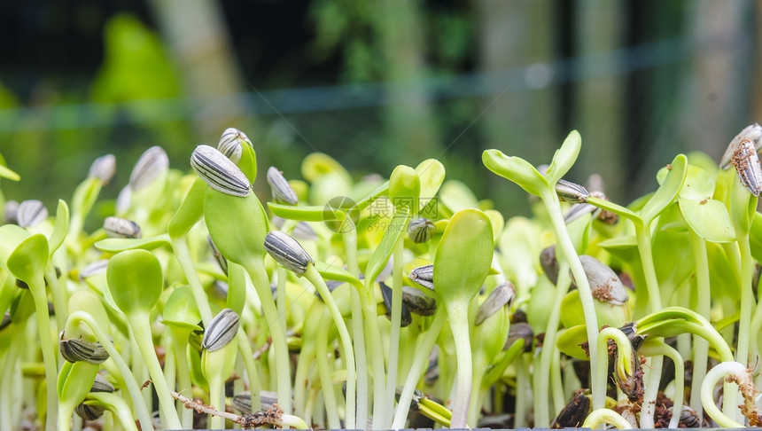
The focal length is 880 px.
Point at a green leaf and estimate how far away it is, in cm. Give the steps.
Location: (461, 268)
Edges: (449, 315), (475, 209)
Apparent size = √((475 - 449)² + (315 - 209)²) = 109 px
True size ≈ 2.0 cm
Depth = focal length · true size / apparent size = 880 · 2.0 / 109 = 16.1 cm
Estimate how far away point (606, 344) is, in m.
0.160
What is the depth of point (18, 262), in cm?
16.5
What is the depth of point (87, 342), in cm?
16.5
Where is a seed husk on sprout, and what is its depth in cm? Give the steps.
Location: (220, 171)
Edges: (193, 152), (248, 193)
Apparent size = √((248 - 193)² + (193 - 152)²) = 69 px
True size ≈ 1.2 cm
Depth = focal length · true size / apparent size = 880 · 1.2 / 69 = 15.3 cm
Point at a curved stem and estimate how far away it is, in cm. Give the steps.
Location: (580, 282)
Edges: (550, 190), (605, 395)
Apparent size = √((605 - 550)² + (395 - 190)²) = 212 px
True size ≈ 4.0 cm
Depth = focal length · true size / apparent size = 880 · 4.0 / 212 = 16.6 cm
